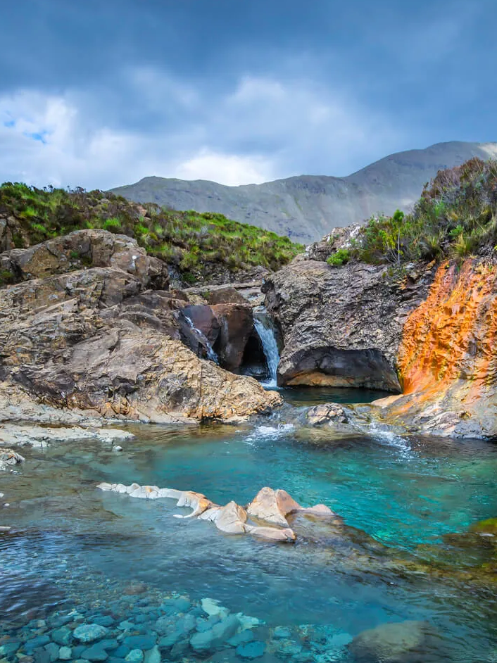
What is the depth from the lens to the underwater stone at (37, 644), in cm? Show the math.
Edge pixels: (24, 649), (48, 635)
Physical size across the view ≈ 16.1 cm
Size in pixels = √((48 − 24)² + (649 − 635)²) = 28 px
Focal length ≈ 490 px
Depth = focal length × physical size ÷ size in pixels = 490 × 16.1 ÷ 28 = 281.8 cm
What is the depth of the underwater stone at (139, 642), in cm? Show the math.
Edge pixels: (123, 643), (156, 641)
Physical size across the view ≈ 20.1 cm
Size in pixels = √((156 − 123)² + (643 − 641)²) = 33 px
Depth = focal length × physical size ÷ size in pixels = 490 × 20.1 ÷ 33 = 298.5 cm
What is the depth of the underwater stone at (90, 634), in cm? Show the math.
Edge pixels: (72, 633), (108, 631)
Physical size across the view ≈ 21.9 cm
Size in pixels = √((108 − 72)² + (633 − 631)²) = 36 px
Depth = focal length × physical size ÷ size in pixels = 490 × 21.9 ÷ 36 = 298.1 cm
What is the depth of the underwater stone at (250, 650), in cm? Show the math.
Edge pixels: (235, 651), (265, 647)
Physical size across the view ≈ 18.7 cm
Size in pixels = √((265 − 235)² + (651 − 647)²) = 30 px
Depth = focal length × physical size ÷ size in pixels = 490 × 18.7 ÷ 30 = 305.4 cm
